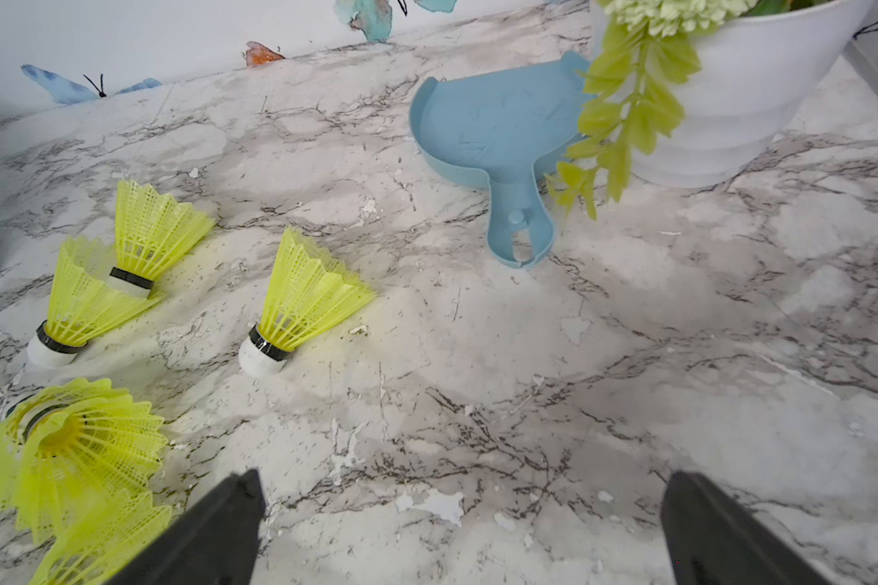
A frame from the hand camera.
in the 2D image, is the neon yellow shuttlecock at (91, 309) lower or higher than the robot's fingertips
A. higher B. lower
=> A. higher
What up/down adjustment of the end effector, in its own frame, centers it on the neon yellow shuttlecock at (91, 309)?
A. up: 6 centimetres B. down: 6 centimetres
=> B. down: 6 centimetres
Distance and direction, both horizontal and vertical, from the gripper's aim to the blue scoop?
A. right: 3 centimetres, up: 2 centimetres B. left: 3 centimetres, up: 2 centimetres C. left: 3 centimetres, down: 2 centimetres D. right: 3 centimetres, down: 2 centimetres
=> A. right: 3 centimetres, up: 2 centimetres
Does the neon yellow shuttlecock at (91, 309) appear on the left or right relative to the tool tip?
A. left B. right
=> A. left
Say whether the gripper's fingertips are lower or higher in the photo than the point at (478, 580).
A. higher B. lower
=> A. higher
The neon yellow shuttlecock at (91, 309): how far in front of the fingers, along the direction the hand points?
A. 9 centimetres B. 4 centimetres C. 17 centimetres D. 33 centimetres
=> C. 17 centimetres
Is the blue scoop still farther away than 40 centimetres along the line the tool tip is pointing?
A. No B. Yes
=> A. No
